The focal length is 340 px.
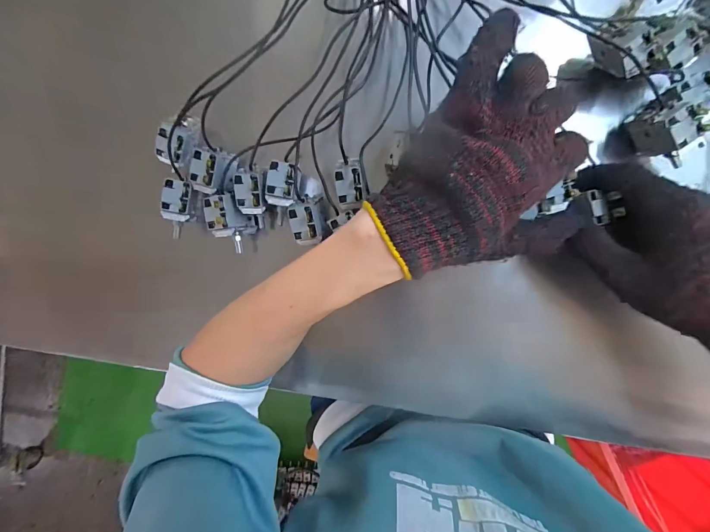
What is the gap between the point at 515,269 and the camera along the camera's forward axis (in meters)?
0.505

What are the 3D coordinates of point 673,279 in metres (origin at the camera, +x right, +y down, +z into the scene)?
(0.216, 0.009, 0.233)

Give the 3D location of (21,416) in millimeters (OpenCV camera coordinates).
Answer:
(-1197, 540, 1233)

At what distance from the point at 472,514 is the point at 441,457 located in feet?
0.209

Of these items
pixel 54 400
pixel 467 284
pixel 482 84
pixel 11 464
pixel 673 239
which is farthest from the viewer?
pixel 54 400

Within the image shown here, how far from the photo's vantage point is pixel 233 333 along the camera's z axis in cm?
27.5

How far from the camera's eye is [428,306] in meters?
0.536

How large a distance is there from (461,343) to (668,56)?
0.387 m

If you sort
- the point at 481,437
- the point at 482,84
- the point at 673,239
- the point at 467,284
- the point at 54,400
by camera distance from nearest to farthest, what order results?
the point at 482,84
the point at 673,239
the point at 481,437
the point at 467,284
the point at 54,400

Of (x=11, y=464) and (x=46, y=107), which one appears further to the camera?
(x=11, y=464)

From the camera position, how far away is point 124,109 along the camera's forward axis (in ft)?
2.862

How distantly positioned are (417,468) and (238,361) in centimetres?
18.0

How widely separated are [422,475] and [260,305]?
0.658 feet

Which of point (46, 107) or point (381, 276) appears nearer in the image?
point (381, 276)

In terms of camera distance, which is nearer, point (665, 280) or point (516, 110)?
point (516, 110)

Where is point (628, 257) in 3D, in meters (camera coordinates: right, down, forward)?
(0.198, -0.006, 0.249)

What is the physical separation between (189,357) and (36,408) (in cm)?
150.3

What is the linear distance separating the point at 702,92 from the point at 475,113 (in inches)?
8.13

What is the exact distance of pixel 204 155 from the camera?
1.002 feet

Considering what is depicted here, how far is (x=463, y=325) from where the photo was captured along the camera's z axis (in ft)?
1.726

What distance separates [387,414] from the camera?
0.424 m

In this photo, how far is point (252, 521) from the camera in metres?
0.242

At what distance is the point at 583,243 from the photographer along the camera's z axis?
0.864 feet
